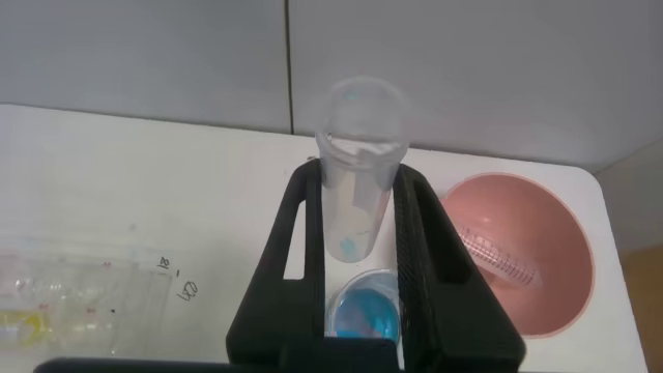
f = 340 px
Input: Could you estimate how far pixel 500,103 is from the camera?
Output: 0.331 m.
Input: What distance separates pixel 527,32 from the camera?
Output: 0.254 m.
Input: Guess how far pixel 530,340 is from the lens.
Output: 0.339 m.
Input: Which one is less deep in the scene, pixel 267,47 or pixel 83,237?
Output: Pixel 267,47.
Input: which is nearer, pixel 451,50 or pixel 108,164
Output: Pixel 451,50.
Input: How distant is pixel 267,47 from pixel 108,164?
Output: 0.240 m.
